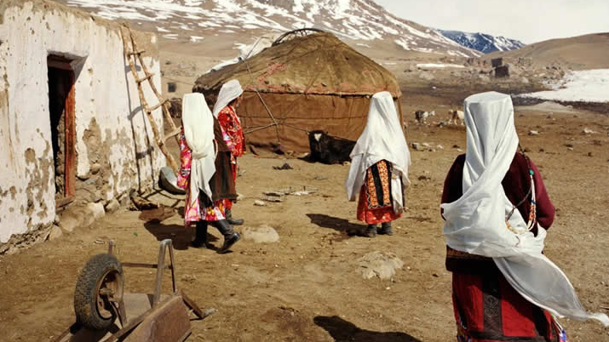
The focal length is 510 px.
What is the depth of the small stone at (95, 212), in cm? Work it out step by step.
Endpoints: (90, 202), (90, 224)
Actual span: about 26.3 cm
Apparent span = 224 - 202 = 22 px
Depth = focal length * actual span / apparent span = 510 * 26.3 / 22 = 609.7 cm
